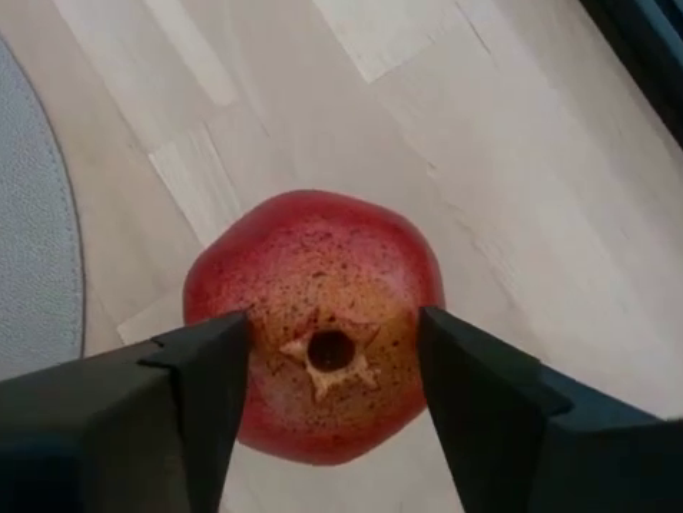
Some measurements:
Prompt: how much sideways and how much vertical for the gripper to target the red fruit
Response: Pointing the fingers straight at the red fruit calls for a shift of 0.005 metres to the left and 0.005 metres up.

